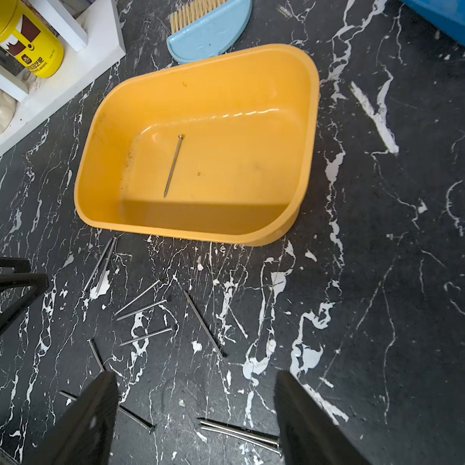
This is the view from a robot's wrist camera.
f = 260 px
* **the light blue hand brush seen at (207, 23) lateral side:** Right.
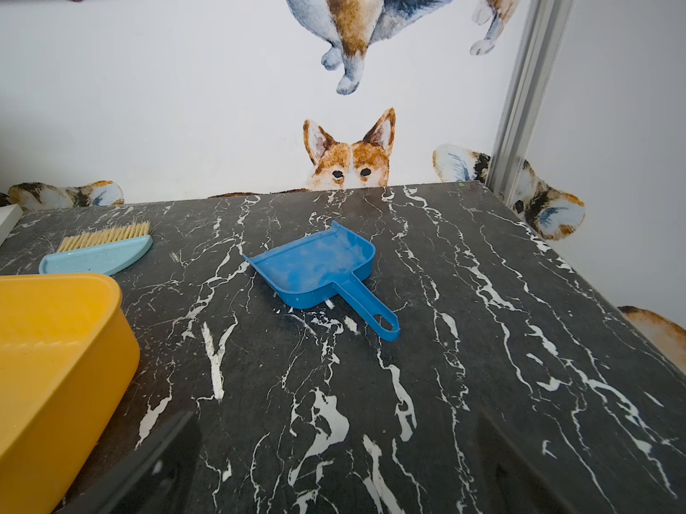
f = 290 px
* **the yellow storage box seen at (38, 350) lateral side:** Left.
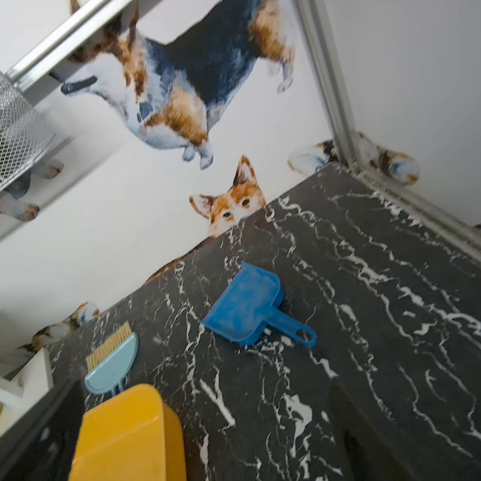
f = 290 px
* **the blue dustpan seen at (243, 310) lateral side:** Right.
